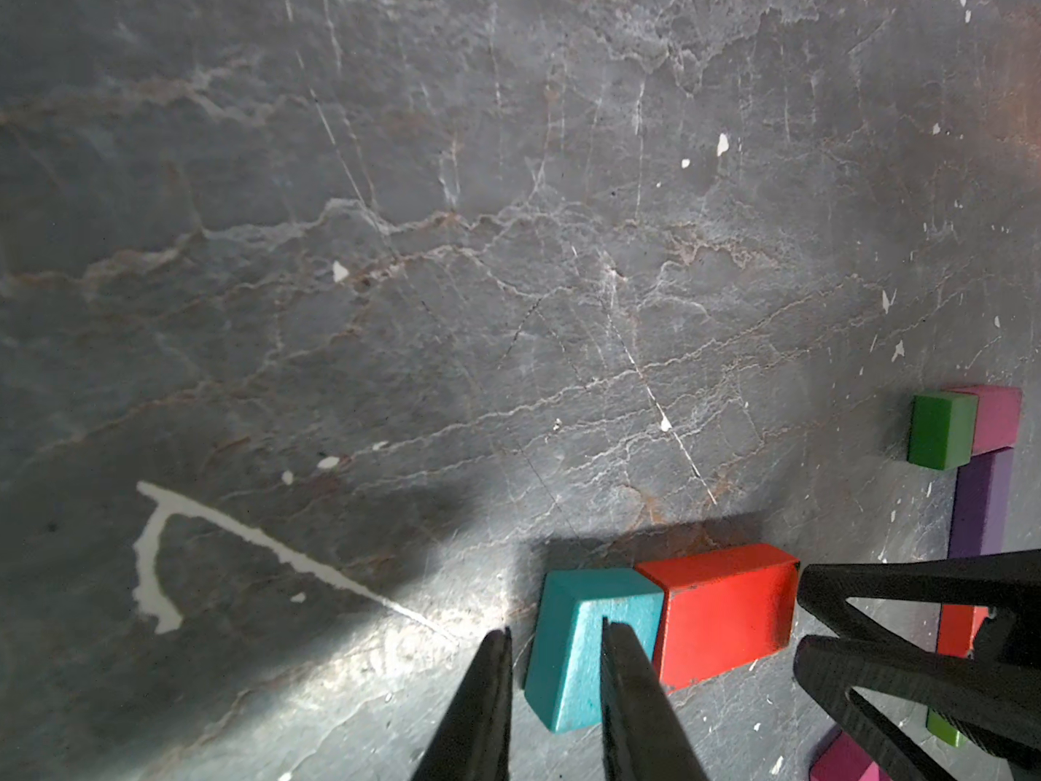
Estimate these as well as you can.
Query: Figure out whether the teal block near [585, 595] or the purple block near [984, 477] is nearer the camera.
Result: the teal block
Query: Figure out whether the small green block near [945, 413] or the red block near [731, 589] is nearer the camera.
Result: the red block
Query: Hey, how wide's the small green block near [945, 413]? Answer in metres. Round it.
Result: 0.03m
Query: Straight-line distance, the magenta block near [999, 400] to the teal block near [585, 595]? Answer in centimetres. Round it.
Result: 25cm
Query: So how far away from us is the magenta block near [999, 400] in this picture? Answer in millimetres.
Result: 241mm
